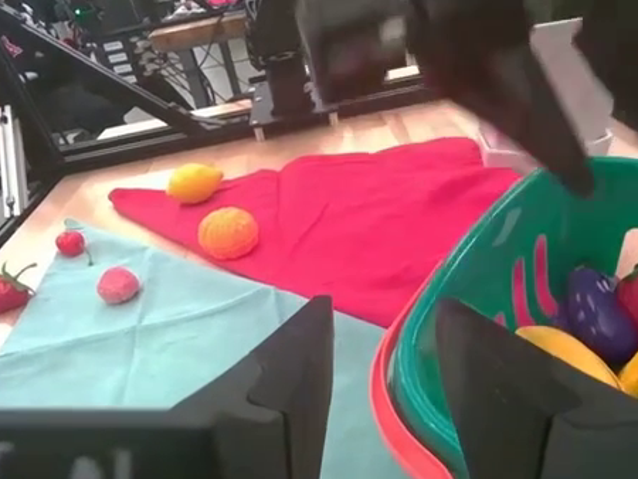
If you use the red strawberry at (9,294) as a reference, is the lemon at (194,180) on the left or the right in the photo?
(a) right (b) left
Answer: a
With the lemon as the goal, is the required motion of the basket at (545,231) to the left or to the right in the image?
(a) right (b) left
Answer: b
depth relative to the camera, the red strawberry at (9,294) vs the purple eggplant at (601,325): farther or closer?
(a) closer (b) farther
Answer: b
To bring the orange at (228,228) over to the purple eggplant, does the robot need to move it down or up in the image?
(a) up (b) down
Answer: b
